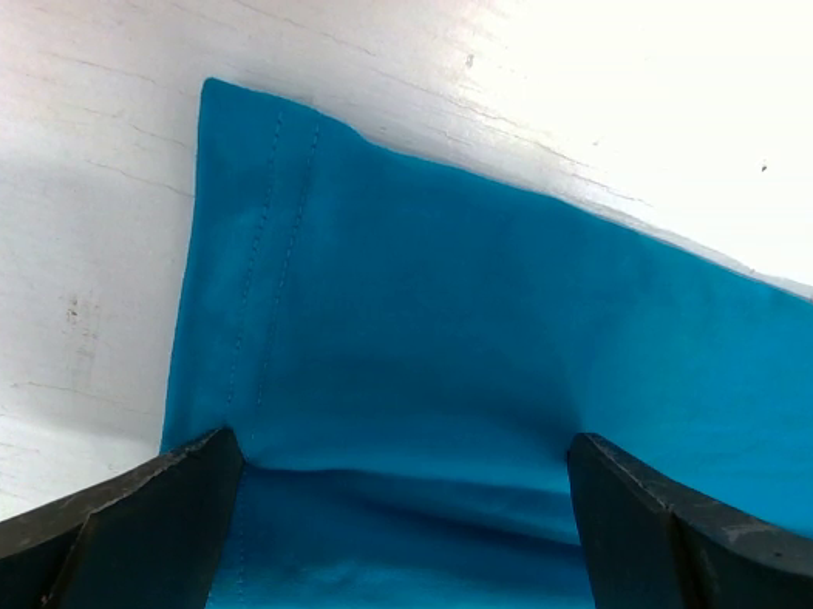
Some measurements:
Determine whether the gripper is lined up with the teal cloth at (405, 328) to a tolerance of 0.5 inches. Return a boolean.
False
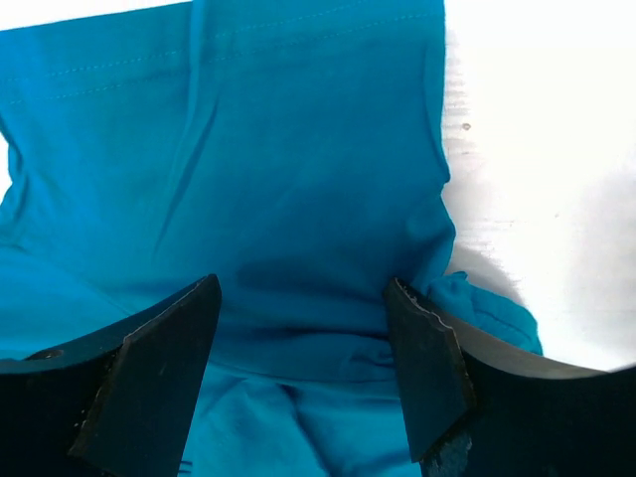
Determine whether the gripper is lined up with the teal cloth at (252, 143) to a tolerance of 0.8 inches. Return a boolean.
False
